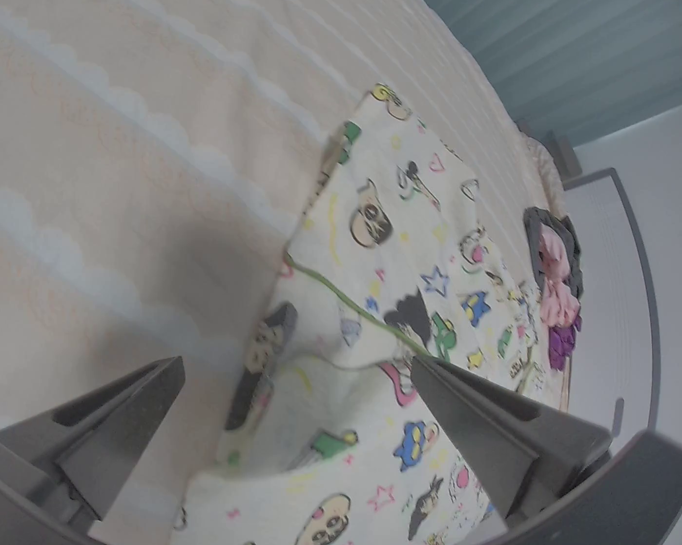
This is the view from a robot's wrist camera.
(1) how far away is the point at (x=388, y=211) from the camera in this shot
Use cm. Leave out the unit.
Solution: 18.3
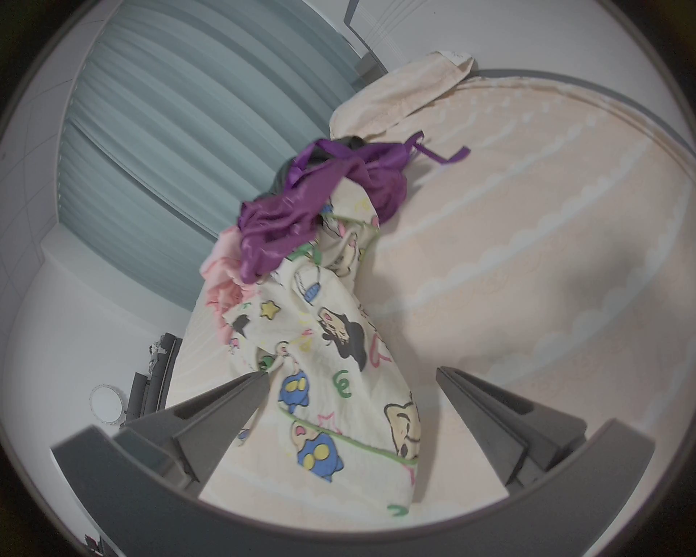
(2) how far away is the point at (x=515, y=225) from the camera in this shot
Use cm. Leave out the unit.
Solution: 11.7
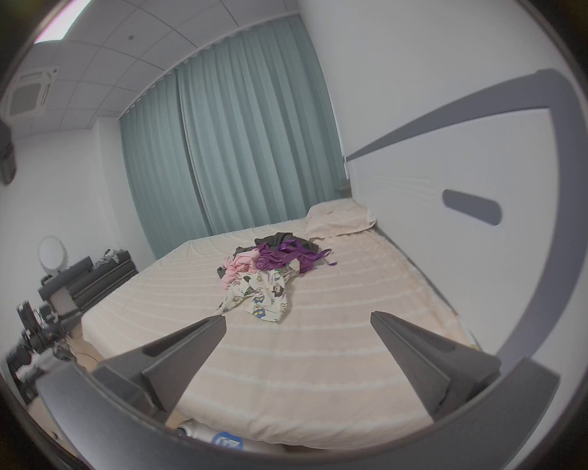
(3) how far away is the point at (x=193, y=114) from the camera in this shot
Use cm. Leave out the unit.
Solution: 153.2
